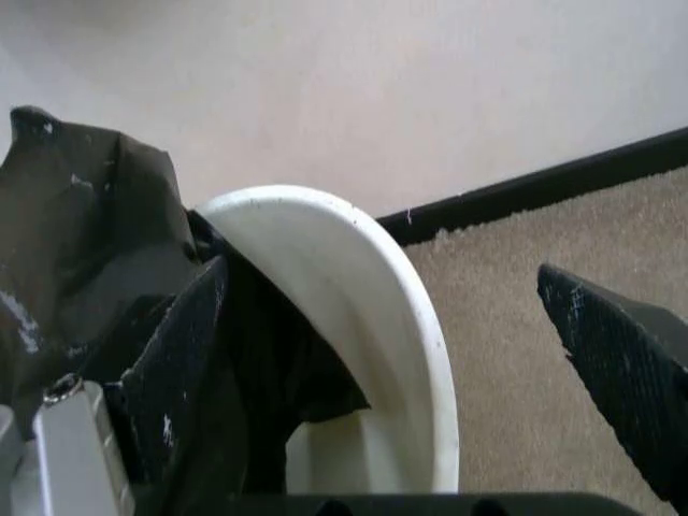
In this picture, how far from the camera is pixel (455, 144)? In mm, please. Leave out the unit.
456
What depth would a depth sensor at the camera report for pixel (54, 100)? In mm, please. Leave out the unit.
379
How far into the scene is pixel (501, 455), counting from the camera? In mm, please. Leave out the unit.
386
